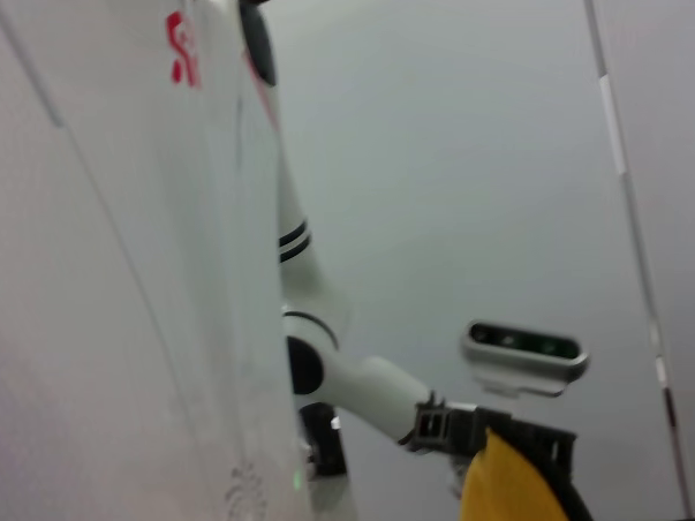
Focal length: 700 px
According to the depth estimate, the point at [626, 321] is 79.9 cm from the camera.
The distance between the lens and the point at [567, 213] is 80.2 cm.
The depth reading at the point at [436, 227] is 84.4 cm.
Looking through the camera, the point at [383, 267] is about 86.8 cm away.
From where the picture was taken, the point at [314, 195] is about 87.6 cm away.
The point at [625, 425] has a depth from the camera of 81.6 cm.
